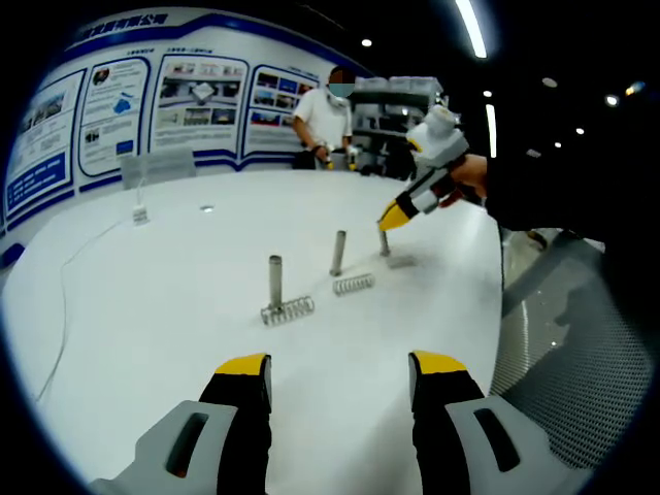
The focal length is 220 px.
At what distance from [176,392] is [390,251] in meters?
0.36

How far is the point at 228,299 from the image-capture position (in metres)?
0.21

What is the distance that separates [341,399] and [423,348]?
99 millimetres

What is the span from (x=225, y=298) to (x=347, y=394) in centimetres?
15.6

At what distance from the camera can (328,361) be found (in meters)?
0.17

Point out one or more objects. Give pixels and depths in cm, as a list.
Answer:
- person (325, 118): 142.4 cm

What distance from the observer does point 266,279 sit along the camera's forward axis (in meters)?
0.25

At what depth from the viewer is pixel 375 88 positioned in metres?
2.05

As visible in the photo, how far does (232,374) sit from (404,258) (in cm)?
33.1

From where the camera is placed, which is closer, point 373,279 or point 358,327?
point 358,327

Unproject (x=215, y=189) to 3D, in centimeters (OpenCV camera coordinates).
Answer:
(-40.4, -21.7, 63.5)

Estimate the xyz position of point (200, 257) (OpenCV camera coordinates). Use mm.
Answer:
(-191, 5, 269)

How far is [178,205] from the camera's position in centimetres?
45.1

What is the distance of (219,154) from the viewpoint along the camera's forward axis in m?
1.84

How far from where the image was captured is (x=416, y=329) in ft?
0.69

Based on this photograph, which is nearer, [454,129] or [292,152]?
[454,129]

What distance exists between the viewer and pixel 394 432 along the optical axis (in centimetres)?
11.1

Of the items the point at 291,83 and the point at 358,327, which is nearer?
the point at 358,327
